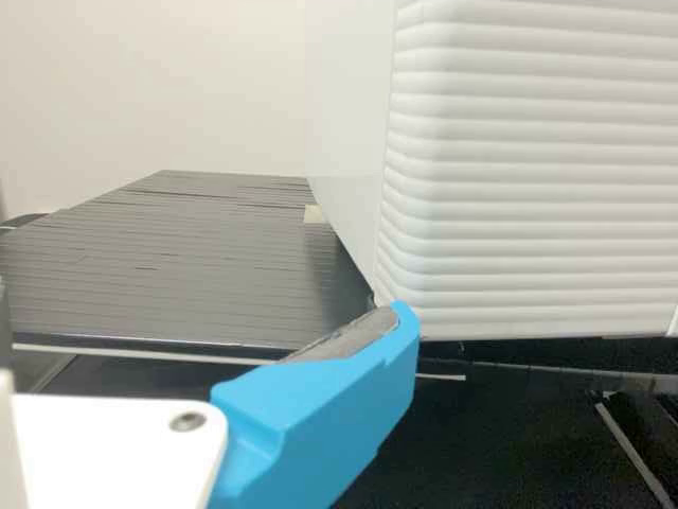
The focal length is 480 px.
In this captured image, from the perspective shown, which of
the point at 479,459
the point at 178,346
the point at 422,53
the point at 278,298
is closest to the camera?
the point at 422,53

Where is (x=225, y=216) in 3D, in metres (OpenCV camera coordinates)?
(-0.147, -0.048, 0.620)

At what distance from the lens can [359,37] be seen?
28.4 cm

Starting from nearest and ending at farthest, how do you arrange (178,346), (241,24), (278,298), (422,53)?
(422,53) → (178,346) → (278,298) → (241,24)

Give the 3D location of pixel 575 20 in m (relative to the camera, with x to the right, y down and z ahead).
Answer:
(0.088, -0.086, 0.177)

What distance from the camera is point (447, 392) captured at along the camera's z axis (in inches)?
21.96

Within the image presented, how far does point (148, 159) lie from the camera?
1.059m

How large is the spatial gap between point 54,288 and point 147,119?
0.761m

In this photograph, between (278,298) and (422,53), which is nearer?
(422,53)

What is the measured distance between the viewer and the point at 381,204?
23.4 centimetres

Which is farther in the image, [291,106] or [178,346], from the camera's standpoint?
[291,106]

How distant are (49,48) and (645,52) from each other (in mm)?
1127

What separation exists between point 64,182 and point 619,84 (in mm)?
1157

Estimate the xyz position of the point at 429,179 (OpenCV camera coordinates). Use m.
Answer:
(0.037, -0.030, 0.192)

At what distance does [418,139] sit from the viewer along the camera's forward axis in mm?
191

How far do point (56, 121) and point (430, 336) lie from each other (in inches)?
43.14

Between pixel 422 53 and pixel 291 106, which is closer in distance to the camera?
pixel 422 53

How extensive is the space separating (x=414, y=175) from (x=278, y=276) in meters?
0.240

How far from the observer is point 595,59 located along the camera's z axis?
18.3 cm

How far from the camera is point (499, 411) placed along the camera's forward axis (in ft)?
1.728

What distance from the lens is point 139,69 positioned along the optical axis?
995 mm

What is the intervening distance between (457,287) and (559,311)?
5.2 cm

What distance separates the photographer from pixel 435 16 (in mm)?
175
